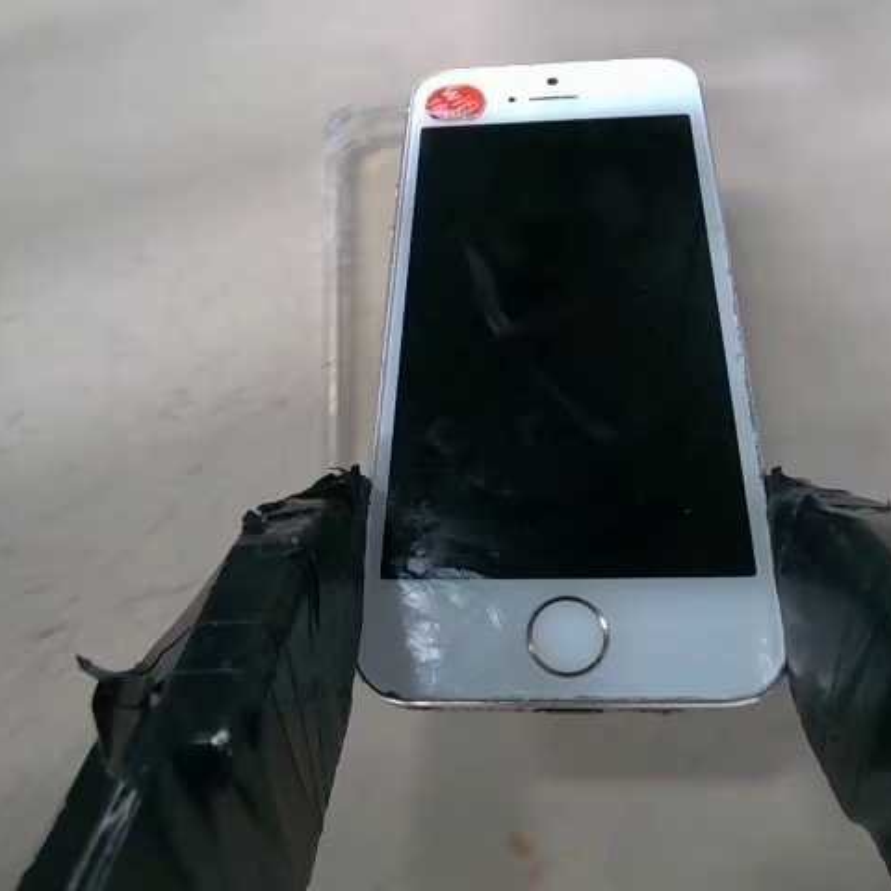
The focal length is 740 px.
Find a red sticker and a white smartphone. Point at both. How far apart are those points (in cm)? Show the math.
Red sticker: at (451, 103), depth ≈ 14.2 cm
White smartphone: at (570, 555), depth ≈ 9.9 cm
Difference in the image plane ≈ 8.3 cm
Depth difference = 14.2 - 9.9 = 4.3 cm
Distance = sqrt(difference in the image plane^2 + depth difference^2) = sqrt(8.3^2 + 4.3^2) = 9.3 cm
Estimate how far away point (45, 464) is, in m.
0.146
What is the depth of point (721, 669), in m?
0.091
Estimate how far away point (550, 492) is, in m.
0.103
